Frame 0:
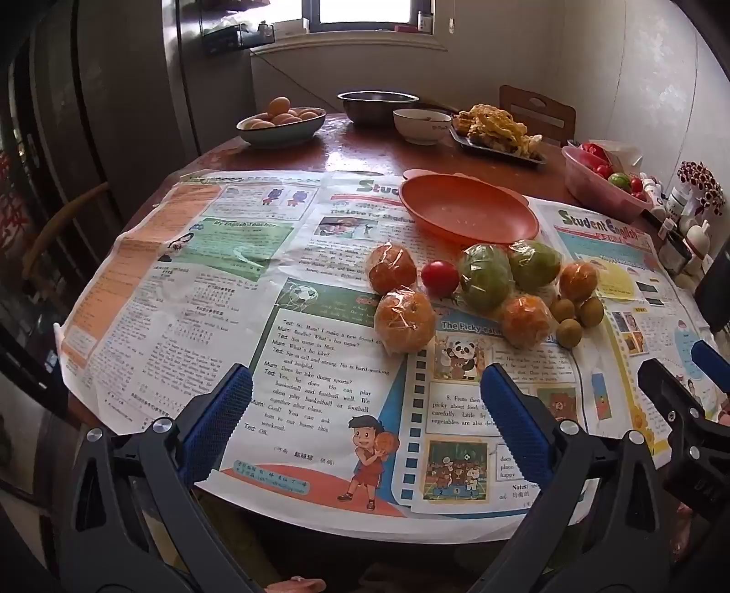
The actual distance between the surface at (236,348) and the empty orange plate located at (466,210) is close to 0.280 m.
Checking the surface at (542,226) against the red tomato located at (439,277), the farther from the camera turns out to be the surface at (542,226).
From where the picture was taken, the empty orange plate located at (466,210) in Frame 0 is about 0.307 m away.
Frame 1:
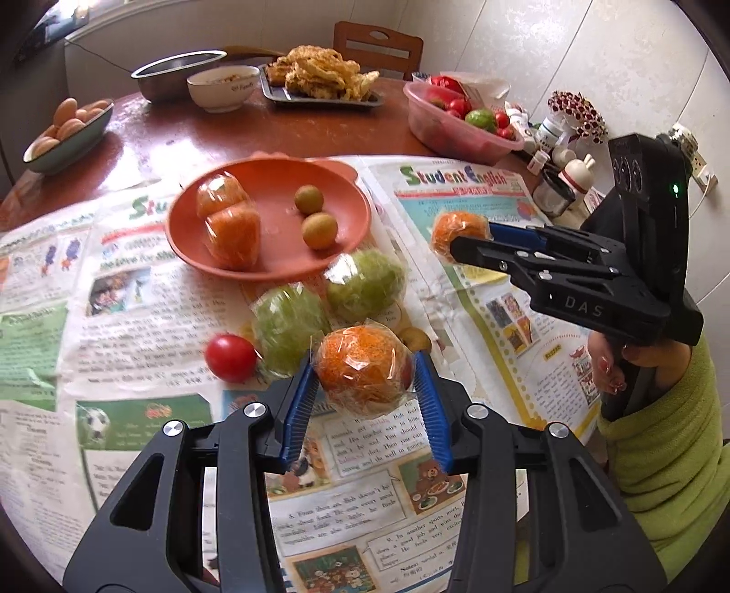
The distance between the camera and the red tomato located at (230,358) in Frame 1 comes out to 0.131 m.
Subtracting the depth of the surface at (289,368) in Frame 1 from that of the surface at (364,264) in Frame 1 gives 0.035 m.
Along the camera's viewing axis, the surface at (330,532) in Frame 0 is 0.107 m out.
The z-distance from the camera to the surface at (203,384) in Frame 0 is 0.164 m.
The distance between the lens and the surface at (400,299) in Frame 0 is 0.172 m.
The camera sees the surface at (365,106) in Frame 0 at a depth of 0.500 m.
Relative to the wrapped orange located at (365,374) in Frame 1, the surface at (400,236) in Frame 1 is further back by 0.149 m.
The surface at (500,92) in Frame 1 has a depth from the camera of 0.378 m.
